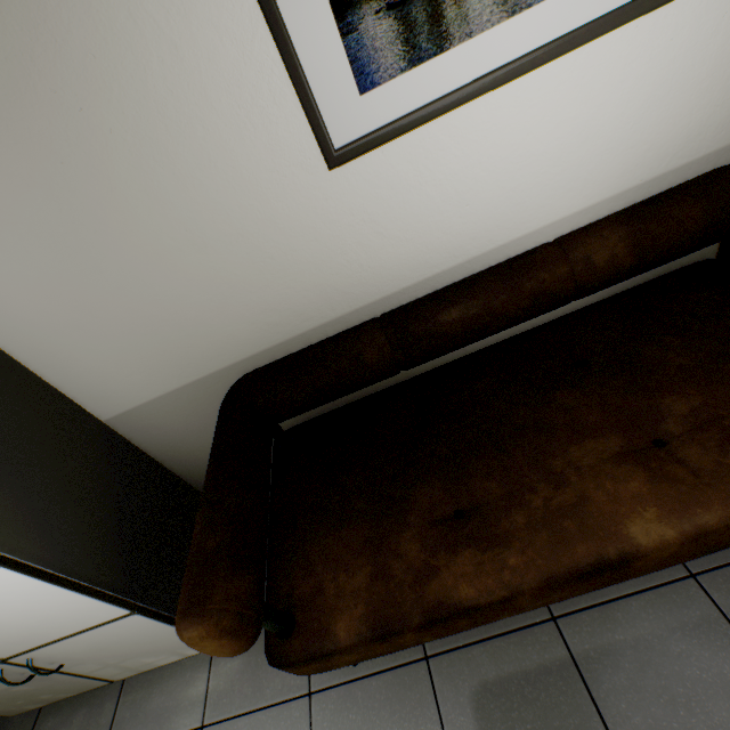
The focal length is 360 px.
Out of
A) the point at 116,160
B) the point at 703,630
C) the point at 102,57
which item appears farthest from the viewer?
the point at 703,630

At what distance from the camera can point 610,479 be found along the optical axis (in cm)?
109

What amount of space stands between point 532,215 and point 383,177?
0.57m

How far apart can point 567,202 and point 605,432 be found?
2.67ft

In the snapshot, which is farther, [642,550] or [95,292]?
[95,292]

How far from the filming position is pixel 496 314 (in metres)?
1.33

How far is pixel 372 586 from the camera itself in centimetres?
113

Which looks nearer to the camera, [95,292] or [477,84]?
[477,84]

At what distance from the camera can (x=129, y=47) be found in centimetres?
89

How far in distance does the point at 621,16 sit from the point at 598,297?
948mm

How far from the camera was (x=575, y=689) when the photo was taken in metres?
1.20

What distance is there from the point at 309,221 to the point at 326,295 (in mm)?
279

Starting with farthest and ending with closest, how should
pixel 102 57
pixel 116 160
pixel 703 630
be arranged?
1. pixel 703 630
2. pixel 116 160
3. pixel 102 57

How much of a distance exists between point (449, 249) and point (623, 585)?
54.6 inches

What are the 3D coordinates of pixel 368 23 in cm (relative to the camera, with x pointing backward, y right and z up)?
(-92, 1, 86)

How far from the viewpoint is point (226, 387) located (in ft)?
5.17

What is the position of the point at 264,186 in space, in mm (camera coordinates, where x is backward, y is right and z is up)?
(-1120, -310, 548)

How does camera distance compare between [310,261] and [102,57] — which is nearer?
[102,57]

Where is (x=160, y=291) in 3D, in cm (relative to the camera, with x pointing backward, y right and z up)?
(-127, -71, 26)

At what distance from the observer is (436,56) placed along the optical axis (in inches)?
38.7

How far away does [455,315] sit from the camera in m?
1.33

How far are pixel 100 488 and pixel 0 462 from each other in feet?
1.08

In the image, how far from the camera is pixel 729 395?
113 centimetres
